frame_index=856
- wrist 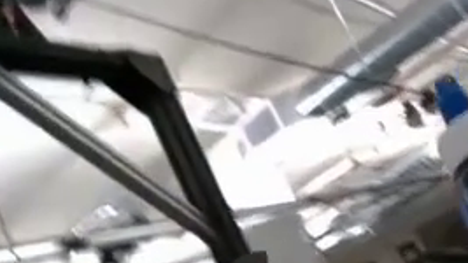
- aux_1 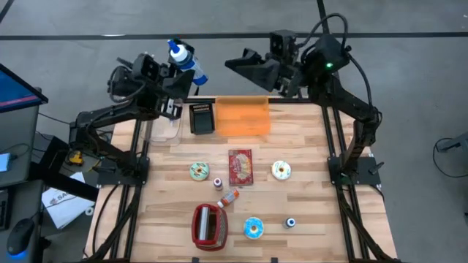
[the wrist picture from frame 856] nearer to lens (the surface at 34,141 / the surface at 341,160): the surface at 34,141
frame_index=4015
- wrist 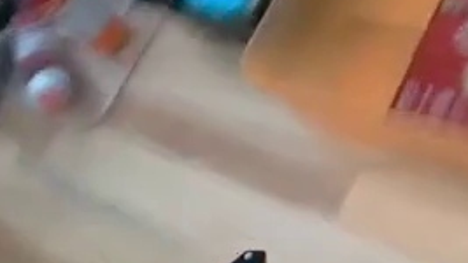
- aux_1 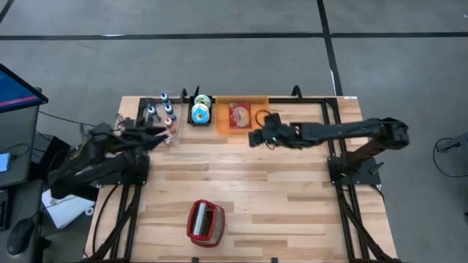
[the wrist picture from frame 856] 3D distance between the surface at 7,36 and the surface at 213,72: 3.15 metres
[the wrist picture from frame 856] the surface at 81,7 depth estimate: 2.85 metres
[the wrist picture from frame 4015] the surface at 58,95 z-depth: 0.49 metres
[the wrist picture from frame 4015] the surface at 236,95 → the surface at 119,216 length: 0.12 metres
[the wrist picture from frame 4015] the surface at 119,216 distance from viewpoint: 0.41 metres
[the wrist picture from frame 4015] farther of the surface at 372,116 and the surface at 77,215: the surface at 77,215
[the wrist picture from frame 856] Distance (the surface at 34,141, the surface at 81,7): 1.05 metres
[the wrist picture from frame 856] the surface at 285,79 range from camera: 4.16 metres
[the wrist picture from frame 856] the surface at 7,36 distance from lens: 0.60 metres
